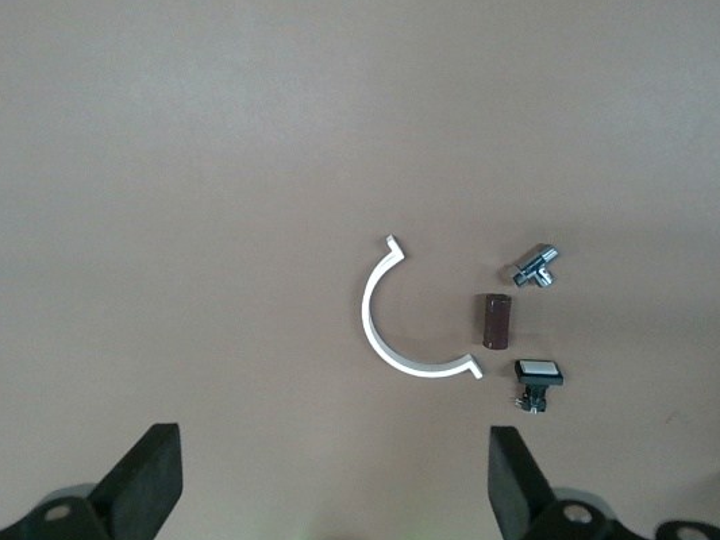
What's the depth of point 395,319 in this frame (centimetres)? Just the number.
63.9
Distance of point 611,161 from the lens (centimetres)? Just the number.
57.4
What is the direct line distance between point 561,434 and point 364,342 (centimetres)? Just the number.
27.3
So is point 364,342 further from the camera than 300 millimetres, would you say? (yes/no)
Yes
